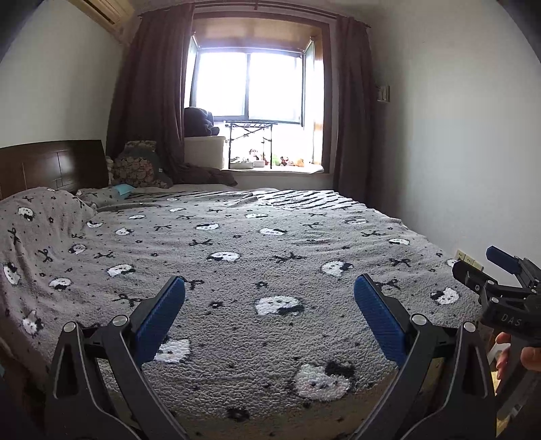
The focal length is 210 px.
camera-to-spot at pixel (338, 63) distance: 1.6 meters
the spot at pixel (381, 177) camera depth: 1.9 meters
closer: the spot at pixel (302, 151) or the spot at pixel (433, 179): The spot at pixel (433, 179)
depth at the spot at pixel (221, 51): 2.0 meters
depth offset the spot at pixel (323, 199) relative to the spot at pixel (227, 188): -0.3 meters
